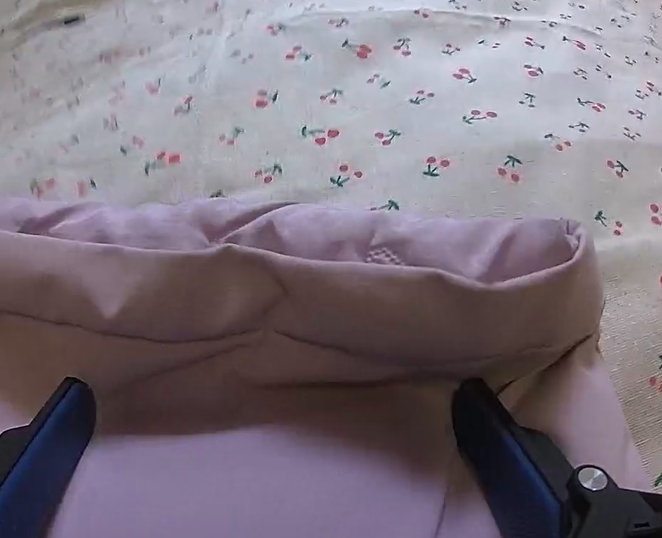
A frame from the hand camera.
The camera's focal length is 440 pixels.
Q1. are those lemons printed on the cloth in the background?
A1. No, they're red cherries

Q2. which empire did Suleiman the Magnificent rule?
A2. Suleiman the Magnificent ruled the Ottoman Empire.

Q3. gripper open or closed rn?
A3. Open

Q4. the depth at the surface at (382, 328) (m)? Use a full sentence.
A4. From the viewpoint of this photo, the surface at (382, 328) is 0.105 metres away.

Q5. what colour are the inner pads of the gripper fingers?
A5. Dark blue

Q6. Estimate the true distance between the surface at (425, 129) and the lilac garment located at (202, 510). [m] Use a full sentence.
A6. The distance separating the surface at (425, 129) and the lilac garment located at (202, 510) is roughly 0.183 metres.

